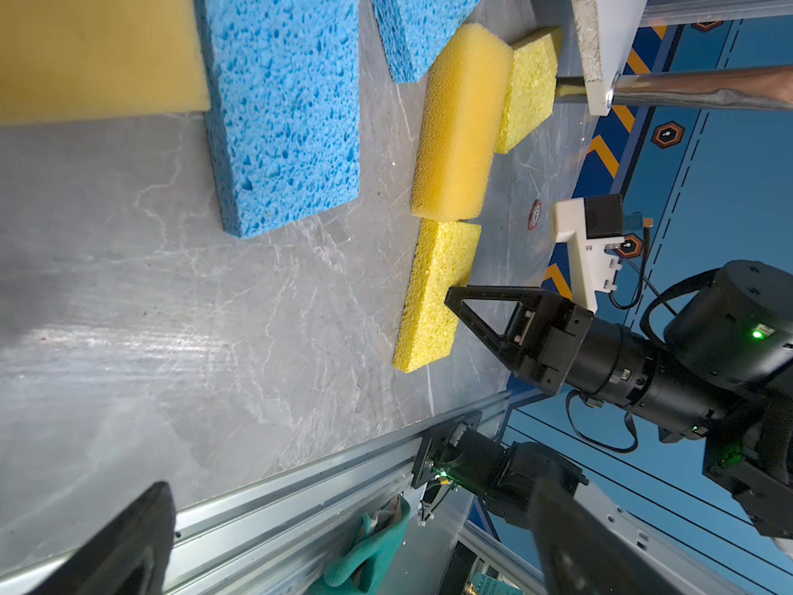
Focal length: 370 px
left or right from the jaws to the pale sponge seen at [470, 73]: Right
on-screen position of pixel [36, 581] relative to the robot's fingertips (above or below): Below
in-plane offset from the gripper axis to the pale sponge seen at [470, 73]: Right: 8 cm, up: 10 cm
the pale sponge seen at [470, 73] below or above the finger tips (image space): Above
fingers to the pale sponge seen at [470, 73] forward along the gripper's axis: 21 cm
